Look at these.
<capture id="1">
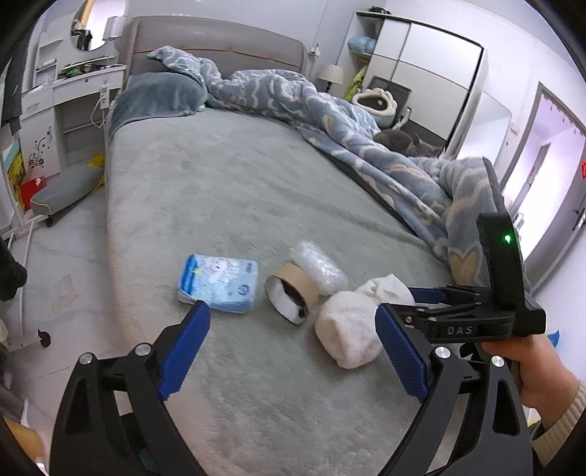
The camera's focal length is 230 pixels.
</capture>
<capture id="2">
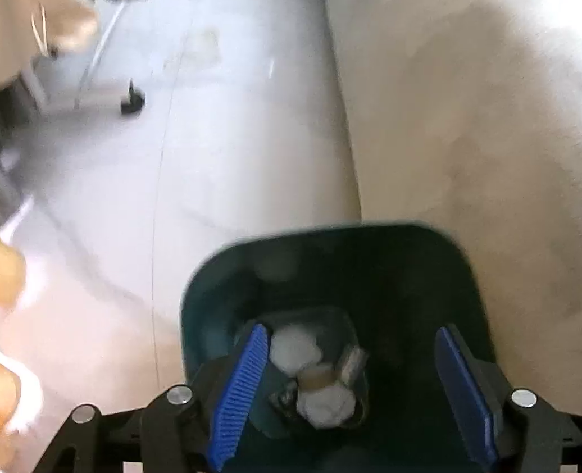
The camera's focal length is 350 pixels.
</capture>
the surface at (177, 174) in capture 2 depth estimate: 547mm
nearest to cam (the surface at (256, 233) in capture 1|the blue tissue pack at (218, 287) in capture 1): The blue tissue pack at (218, 287) in capture 1
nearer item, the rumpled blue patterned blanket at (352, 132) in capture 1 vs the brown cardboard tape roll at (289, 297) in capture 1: The brown cardboard tape roll
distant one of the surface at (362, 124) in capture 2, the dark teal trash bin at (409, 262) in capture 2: The surface at (362, 124) in capture 2
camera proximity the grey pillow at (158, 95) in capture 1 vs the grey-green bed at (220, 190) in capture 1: The grey-green bed
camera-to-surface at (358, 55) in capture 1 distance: 1884mm
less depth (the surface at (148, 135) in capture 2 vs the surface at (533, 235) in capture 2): The surface at (533, 235) in capture 2
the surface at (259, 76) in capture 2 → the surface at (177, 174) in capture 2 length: 266mm
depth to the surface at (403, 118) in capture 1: 1640mm
